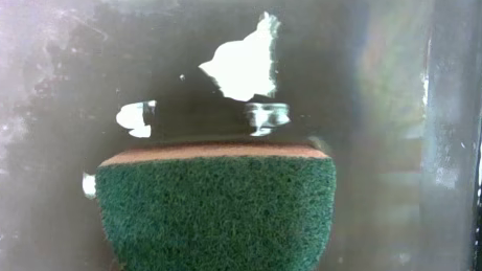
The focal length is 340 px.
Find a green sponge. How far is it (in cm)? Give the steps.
Position in the image: (216, 220)
Edges: (116, 253), (321, 253)
Size in the image = 321 - 116 = 205 px
True size ≈ 5.0 cm
Depth = focal length × true size / size in the image = 340 × 5.0 / 205 = 8.3 cm
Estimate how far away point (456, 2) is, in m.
0.099
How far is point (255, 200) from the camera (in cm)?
7.9
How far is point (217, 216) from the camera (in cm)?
7.9
